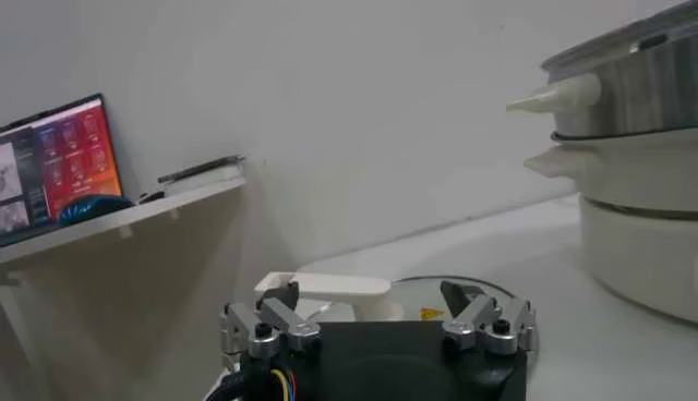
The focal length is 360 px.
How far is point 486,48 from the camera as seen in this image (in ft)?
2.041

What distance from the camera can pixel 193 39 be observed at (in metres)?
0.694

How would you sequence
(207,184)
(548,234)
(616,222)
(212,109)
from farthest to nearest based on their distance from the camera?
(212,109) → (207,184) → (548,234) → (616,222)

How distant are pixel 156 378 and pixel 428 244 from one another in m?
0.735

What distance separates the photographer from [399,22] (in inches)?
24.95

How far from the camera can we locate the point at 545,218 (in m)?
0.573

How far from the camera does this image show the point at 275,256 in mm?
750

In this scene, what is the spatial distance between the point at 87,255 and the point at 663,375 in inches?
39.68

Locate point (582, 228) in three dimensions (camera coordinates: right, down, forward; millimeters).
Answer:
(226, 24, 349)

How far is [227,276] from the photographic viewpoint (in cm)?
77.5

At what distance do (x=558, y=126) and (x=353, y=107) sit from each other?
1.315 ft

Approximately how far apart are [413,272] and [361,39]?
0.423 meters

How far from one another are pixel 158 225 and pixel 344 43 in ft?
1.778

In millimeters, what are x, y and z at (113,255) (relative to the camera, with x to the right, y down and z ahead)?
(-544, 117, 809)

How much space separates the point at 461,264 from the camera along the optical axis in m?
0.504

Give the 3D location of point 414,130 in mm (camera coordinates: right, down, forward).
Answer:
(115, -136, 663)

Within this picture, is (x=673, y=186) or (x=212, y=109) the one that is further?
(x=212, y=109)

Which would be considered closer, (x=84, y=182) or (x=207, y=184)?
(x=207, y=184)

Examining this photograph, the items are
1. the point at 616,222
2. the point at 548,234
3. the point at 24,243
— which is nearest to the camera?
the point at 616,222

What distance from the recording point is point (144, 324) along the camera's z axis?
830 mm

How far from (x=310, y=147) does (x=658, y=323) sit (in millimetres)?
564

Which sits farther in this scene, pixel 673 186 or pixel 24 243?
pixel 24 243

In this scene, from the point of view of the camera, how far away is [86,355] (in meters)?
0.872
